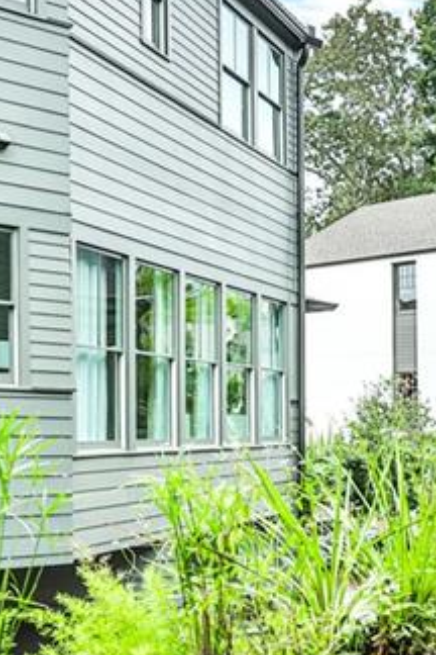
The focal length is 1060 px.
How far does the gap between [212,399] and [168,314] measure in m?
0.95

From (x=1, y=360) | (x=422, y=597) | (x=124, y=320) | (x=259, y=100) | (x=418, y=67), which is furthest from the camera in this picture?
(x=418, y=67)

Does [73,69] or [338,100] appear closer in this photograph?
[73,69]

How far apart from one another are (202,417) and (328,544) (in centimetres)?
713

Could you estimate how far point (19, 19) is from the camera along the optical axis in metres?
6.84

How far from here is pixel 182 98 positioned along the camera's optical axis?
8.94 meters

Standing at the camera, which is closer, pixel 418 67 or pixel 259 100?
pixel 259 100

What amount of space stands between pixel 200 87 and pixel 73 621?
25.3 ft

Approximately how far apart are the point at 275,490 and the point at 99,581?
1.48 ft

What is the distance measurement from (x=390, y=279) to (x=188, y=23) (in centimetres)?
1077

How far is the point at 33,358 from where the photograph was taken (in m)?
6.66

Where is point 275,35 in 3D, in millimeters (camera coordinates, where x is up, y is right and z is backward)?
(2939, 601, -11080)

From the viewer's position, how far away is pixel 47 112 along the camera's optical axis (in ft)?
22.8

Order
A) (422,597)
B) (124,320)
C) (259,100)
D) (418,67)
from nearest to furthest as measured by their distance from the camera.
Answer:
1. (422,597)
2. (124,320)
3. (259,100)
4. (418,67)

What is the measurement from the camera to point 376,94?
20.9m

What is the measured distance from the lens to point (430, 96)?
20222 millimetres

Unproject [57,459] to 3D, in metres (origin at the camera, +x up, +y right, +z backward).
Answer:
(-0.83, -0.99, -6.66)

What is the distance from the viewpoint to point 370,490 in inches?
82.5

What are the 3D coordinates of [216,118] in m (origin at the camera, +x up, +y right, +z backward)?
(1.82, 0.01, -9.55)

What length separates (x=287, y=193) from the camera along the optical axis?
1109cm

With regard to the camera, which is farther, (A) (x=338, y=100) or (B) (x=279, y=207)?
(A) (x=338, y=100)

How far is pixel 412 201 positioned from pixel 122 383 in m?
13.0

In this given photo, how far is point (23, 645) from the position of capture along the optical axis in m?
5.76
